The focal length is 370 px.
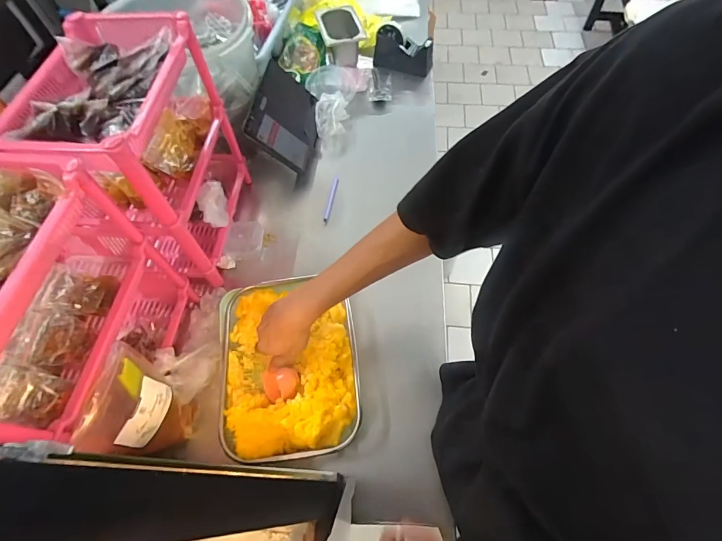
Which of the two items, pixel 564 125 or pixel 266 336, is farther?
pixel 266 336

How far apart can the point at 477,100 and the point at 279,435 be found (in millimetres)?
2163

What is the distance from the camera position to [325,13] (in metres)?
1.049

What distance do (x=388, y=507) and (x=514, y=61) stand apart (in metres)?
2.602

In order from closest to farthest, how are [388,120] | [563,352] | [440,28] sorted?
[563,352] < [388,120] < [440,28]

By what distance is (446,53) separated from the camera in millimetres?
2333

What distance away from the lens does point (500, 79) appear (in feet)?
7.361

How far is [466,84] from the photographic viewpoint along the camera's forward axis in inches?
87.06

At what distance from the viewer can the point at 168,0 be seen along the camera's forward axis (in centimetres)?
87.4

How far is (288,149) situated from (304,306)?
0.471 m

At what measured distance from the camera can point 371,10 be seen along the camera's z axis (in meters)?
1.189

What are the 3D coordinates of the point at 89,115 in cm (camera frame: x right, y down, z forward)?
(-37.0, -21.1, 51.1)

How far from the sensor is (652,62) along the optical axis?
0.657ft

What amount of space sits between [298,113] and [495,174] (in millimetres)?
674

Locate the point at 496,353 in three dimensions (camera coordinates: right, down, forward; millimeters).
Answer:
(137, 85, 380)

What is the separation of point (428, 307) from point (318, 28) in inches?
35.71

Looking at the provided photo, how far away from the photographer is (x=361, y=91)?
0.985 meters

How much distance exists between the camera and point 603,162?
0.749 ft

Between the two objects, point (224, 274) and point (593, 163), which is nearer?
point (593, 163)

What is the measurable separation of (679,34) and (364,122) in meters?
0.788

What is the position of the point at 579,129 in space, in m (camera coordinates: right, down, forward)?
(0.142, -0.091, 0.244)

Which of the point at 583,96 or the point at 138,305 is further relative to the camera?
the point at 138,305

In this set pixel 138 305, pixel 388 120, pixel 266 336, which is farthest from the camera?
pixel 388 120
